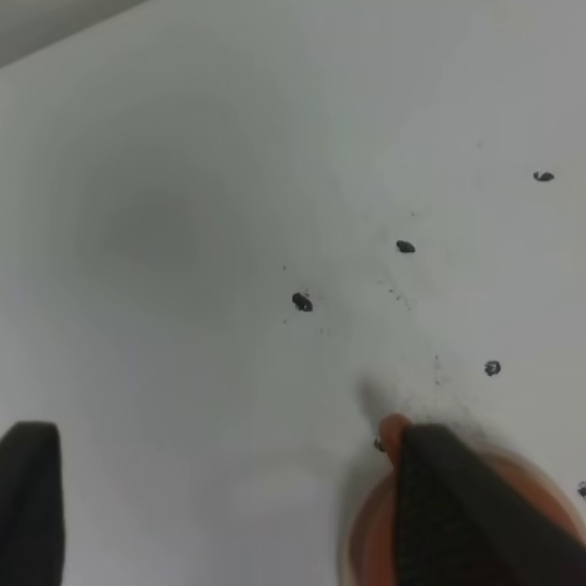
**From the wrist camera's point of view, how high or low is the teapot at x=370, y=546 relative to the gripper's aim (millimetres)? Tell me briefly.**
Offset is 200 millimetres down.

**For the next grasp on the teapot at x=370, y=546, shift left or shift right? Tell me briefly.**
The answer is right.

